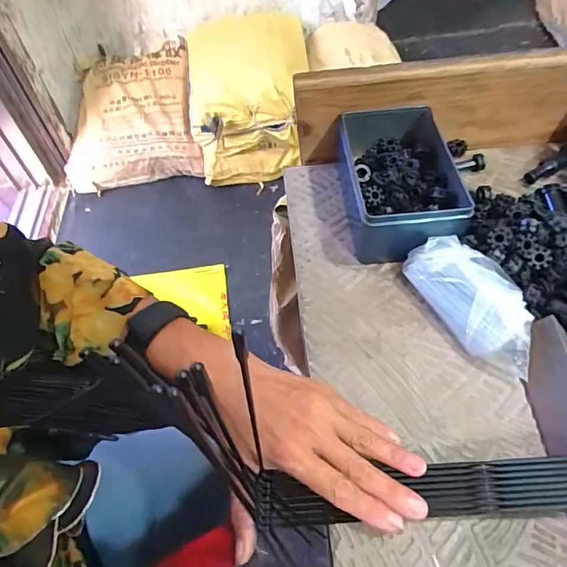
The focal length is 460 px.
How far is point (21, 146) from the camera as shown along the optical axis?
1.501 meters

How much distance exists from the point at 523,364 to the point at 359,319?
0.426 ft

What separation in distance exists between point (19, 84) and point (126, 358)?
4.451 feet

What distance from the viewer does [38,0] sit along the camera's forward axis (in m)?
1.509

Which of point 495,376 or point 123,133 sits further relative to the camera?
point 123,133

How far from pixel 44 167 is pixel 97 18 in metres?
0.554

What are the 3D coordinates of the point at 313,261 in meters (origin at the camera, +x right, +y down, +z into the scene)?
(0.028, -0.021, 0.434)

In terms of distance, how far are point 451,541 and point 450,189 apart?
29.1 centimetres

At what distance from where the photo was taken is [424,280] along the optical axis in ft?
1.292

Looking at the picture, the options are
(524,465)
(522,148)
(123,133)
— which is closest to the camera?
(524,465)

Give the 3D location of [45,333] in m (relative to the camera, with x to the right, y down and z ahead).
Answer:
(-0.201, 0.042, 0.389)

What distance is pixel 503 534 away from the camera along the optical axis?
0.990 feet

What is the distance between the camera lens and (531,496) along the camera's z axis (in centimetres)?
29.8

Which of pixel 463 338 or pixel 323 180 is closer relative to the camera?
pixel 463 338

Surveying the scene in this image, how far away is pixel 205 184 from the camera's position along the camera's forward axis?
156.9 cm

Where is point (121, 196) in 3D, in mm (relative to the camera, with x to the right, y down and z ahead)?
(-569, -304, 1615)

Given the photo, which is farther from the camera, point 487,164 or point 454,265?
point 487,164

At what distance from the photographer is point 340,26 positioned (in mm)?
1730

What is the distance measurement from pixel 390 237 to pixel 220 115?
3.619ft

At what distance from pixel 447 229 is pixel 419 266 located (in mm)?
43

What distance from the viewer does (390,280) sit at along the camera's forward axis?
0.421 meters

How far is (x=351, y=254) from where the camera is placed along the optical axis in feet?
1.435

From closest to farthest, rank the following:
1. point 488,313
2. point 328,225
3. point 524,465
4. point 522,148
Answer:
point 524,465 < point 488,313 < point 328,225 < point 522,148
